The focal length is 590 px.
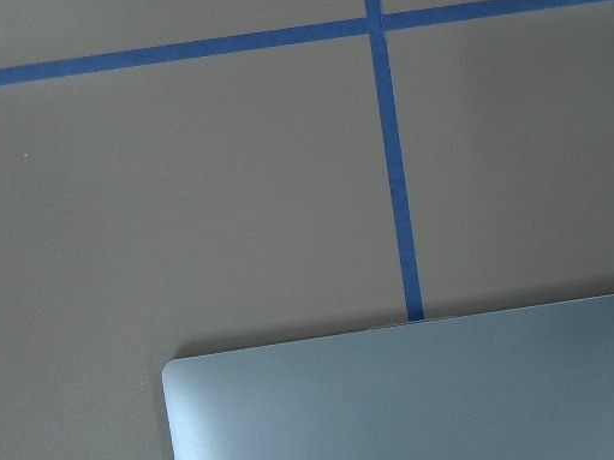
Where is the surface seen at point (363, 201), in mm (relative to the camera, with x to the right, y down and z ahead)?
(33, -17, 346)

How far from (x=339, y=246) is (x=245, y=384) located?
3.77 inches

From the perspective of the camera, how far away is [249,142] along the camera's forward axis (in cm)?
35.1

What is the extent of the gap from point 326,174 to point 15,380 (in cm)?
21.8

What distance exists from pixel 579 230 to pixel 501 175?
57 millimetres

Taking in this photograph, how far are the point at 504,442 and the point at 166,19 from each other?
0.317m

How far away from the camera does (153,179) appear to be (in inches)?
14.07

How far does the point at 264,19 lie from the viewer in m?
0.348

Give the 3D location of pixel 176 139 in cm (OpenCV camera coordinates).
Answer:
(-7.6, -5.3, 35.6)

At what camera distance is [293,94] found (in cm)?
34.8

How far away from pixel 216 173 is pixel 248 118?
37 millimetres

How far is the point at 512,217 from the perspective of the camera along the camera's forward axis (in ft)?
1.108

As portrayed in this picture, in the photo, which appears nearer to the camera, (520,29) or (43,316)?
(520,29)

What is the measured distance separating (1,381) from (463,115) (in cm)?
31.2

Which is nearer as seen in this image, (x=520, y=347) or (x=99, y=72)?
(x=520, y=347)

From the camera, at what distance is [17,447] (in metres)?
0.370

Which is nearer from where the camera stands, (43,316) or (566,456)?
(566,456)

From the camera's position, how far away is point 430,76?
1.115 ft

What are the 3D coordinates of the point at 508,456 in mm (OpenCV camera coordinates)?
(117, 133, 335)

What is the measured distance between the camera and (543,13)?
332mm

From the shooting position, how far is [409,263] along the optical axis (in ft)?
1.130
